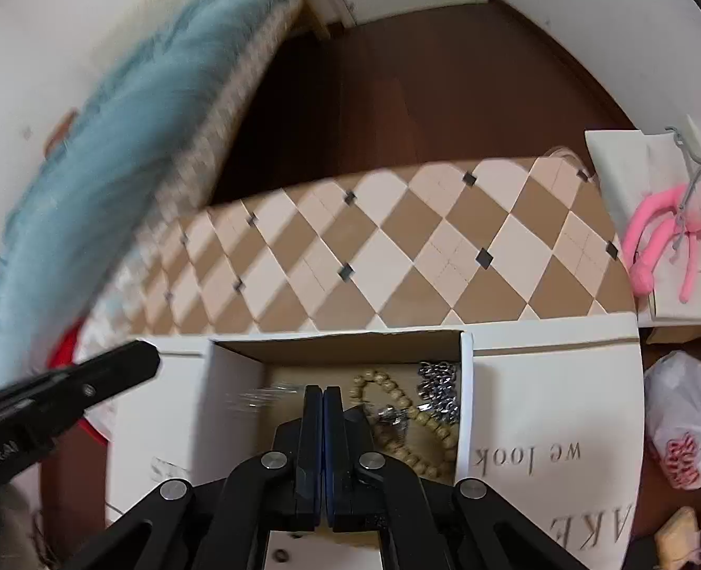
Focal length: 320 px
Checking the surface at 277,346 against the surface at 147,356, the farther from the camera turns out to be the surface at 277,346.
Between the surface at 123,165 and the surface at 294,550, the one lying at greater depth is the surface at 123,165.
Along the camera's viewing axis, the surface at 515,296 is 225 millimetres out.
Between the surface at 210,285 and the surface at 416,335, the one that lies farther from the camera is the surface at 210,285.
